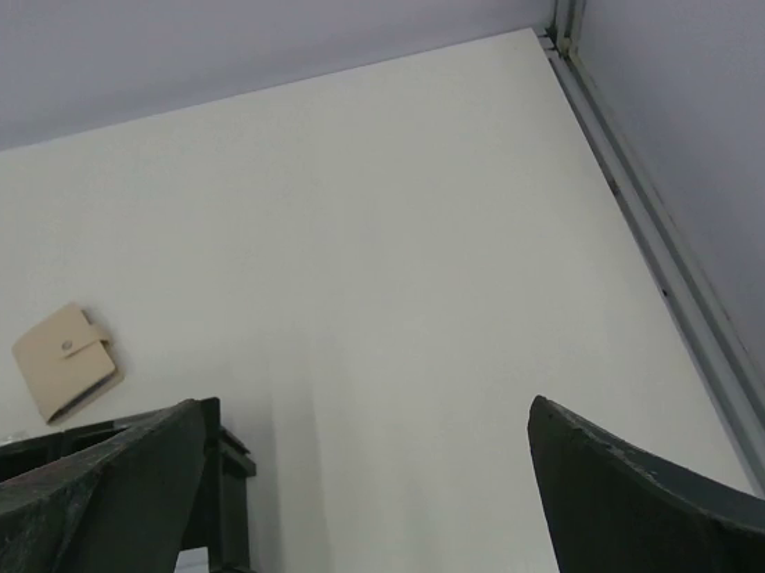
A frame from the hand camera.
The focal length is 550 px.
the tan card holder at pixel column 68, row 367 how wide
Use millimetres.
Somewhere near 86 millimetres.
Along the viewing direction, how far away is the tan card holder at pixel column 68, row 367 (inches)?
Roughly 19.7 inches.
